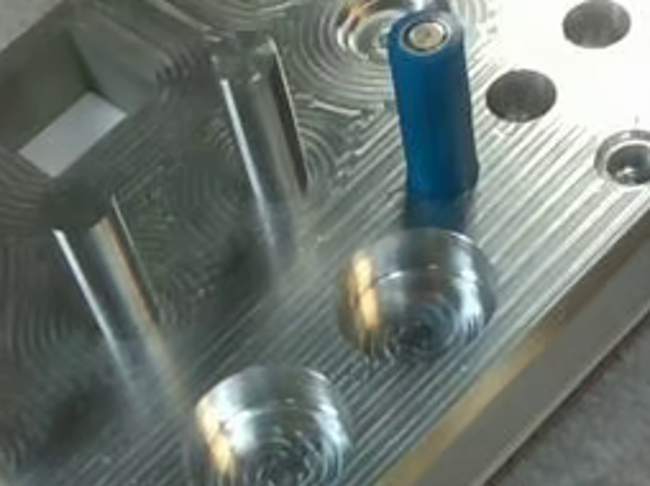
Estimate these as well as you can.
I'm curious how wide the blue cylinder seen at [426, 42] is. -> approx. 17 mm
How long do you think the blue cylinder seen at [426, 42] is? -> approx. 46 mm
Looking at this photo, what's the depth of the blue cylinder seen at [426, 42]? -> approx. 344 mm
